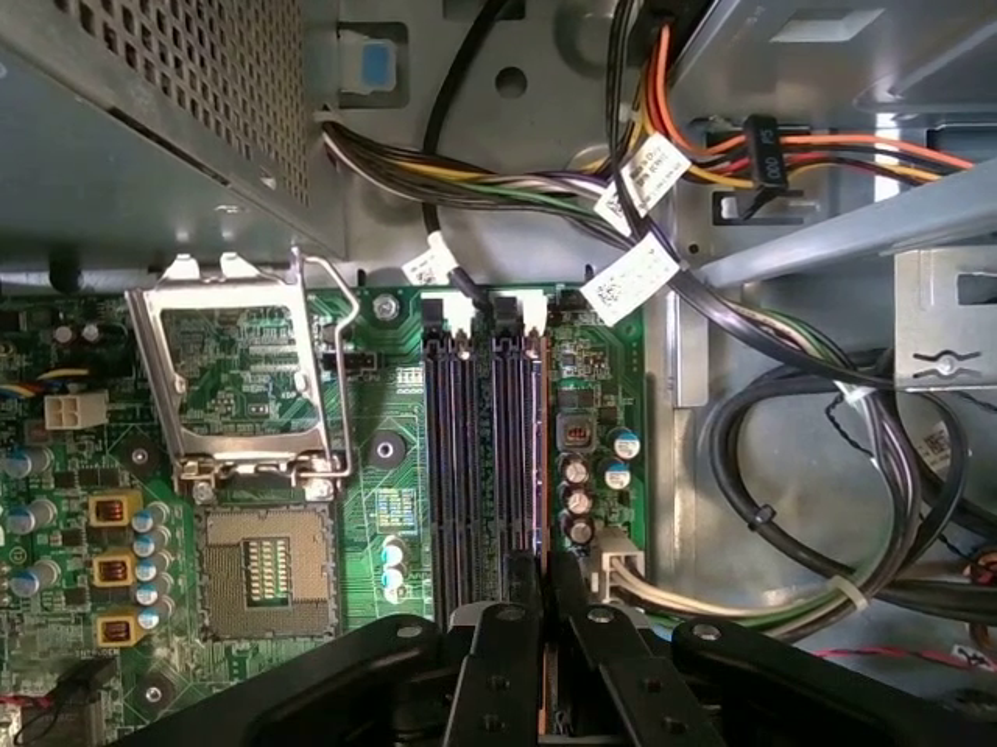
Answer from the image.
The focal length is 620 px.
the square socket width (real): 41 mm
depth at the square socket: 189 mm
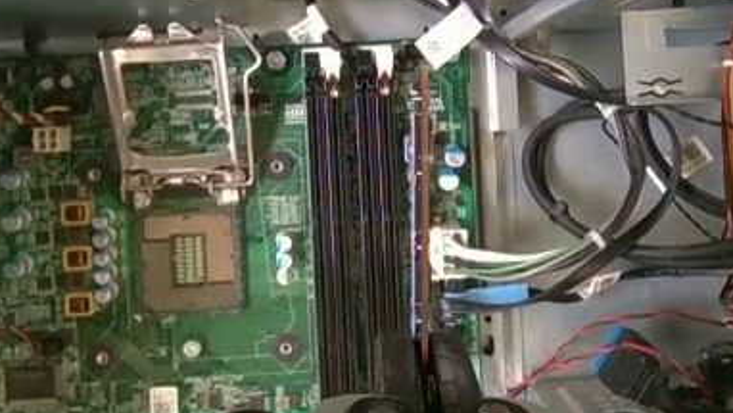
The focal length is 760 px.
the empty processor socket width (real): 40 mm
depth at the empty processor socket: 311 mm
